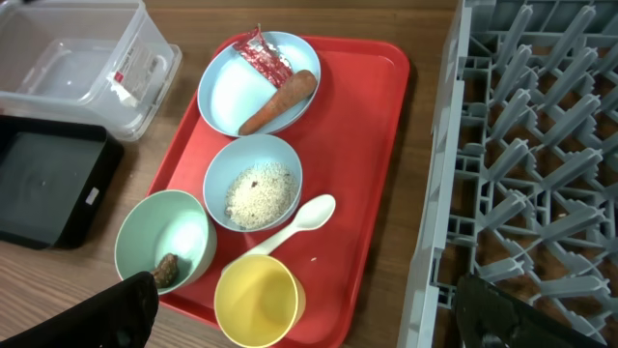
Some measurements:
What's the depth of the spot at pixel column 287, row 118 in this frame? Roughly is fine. 43 cm.
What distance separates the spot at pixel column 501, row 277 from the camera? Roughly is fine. 27 cm.
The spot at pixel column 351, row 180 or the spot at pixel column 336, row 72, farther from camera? The spot at pixel column 336, row 72.
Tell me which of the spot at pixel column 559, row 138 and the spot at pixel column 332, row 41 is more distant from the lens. The spot at pixel column 332, row 41.
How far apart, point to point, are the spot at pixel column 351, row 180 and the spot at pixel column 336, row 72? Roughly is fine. 17 cm.
